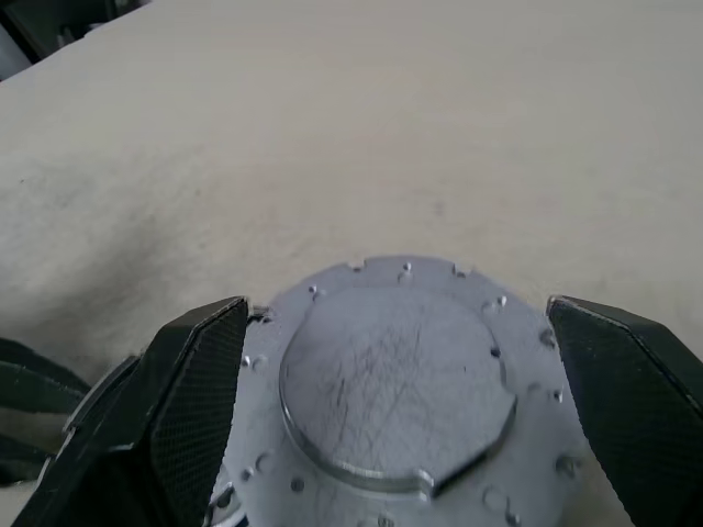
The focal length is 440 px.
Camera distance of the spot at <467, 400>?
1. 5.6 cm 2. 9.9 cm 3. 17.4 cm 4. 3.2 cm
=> 2. 9.9 cm
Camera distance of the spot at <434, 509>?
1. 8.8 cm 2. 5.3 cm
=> 1. 8.8 cm
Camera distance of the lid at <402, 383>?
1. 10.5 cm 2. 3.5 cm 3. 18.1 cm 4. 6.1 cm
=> 1. 10.5 cm
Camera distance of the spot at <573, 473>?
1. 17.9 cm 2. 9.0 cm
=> 2. 9.0 cm
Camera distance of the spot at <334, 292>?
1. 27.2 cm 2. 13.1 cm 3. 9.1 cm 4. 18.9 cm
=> 2. 13.1 cm
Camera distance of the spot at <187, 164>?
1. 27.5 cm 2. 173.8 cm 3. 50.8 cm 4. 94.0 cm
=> 1. 27.5 cm
